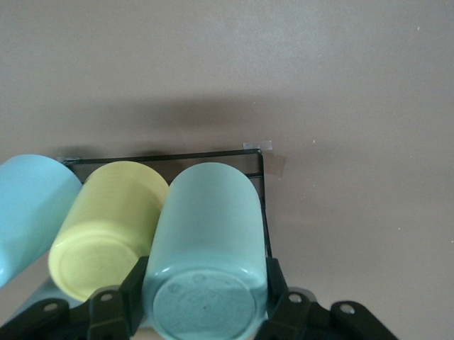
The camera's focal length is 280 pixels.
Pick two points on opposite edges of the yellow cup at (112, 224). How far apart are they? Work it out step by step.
Physical size ≈ 9.3 cm
Endpoints: (76, 298), (142, 165)
Size in pixels = √((142 − 76)² + (298 − 165)²) = 148 px
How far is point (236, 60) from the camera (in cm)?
26.0
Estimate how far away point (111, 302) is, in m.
0.11
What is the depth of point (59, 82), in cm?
27.1
